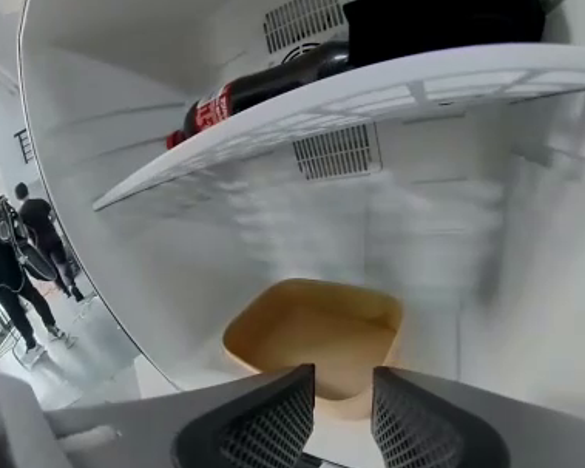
Input: Please report the distance between the lens and the point at x=436, y=277.
Output: 22.8cm
Input: Is the point at x=374, y=84 at less than 10cm from the camera?
Output: yep
Input: Figure out whether the point at x=301, y=220 or the point at x=429, y=183 is nearer the camera.
Output: the point at x=429, y=183
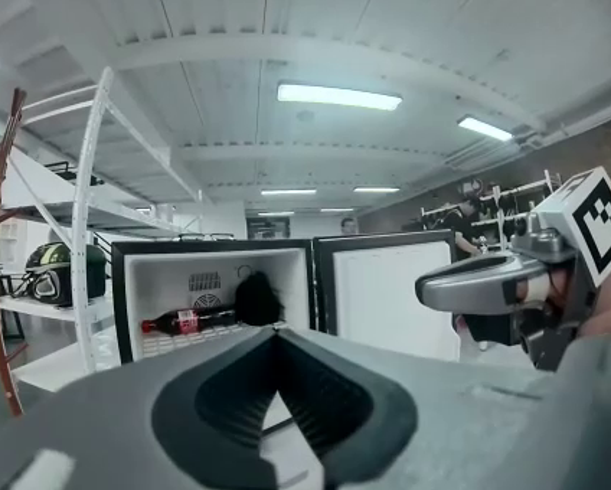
Input: Please report the distance between the lens and the point at x=179, y=45.
Output: 106.8cm
Input: Is the point at x=242, y=156 at less than 600cm from the camera?
Output: yep
Input: Figure out whether the point at x=121, y=140 or the point at x=394, y=342 is nearer the camera.
Output: the point at x=394, y=342
